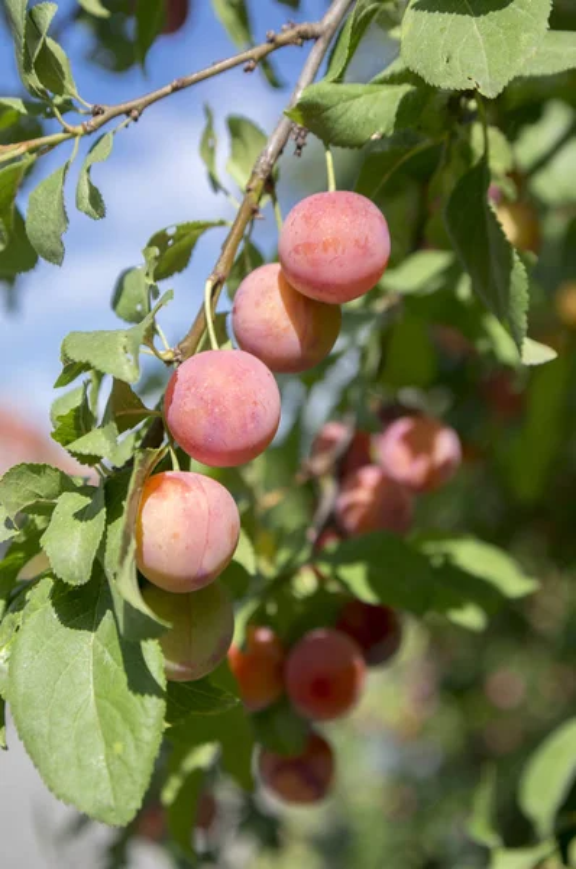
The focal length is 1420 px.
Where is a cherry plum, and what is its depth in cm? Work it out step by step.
Pixel: (223, 407)
Edge pixels: (204, 351), (240, 464)
Apparent size = sqrt((240 - 204)**2 + (464 - 351)**2) = 119 px
Real size ~ 3.0 cm
Depth = focal length * real size / apparent size = 1420 * 3.0 / 119 = 35.8 cm
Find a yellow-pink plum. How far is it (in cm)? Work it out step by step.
Pixel: (184, 530)
Edge pixels: (178, 591), (191, 474)
Apparent size = sqrt((191 - 178)**2 + (591 - 474)**2) = 118 px
Real size ~ 2.9 cm
Depth = focal length * real size / apparent size = 1420 * 2.9 / 118 = 34.9 cm
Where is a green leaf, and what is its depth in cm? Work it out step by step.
Pixel: (86, 700)
Edge pixels: (57, 584), (117, 824)
Apparent size = sqrt((117 - 57)**2 + (824 - 584)**2) = 247 px
Real size ~ 6.0 cm
Depth = focal length * real size / apparent size = 1420 * 6.0 / 247 = 34.5 cm
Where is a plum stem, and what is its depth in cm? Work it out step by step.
Pixel: (210, 315)
Edge pixels: (206, 281), (213, 349)
Apparent size = sqrt((213 - 206)**2 + (349 - 281)**2) = 68 px
Real size ~ 1.8 cm
Depth = focal length * real size / apparent size = 1420 * 1.8 / 68 = 37.6 cm
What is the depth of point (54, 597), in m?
0.36
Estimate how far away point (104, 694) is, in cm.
34.4
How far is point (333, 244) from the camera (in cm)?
37.8
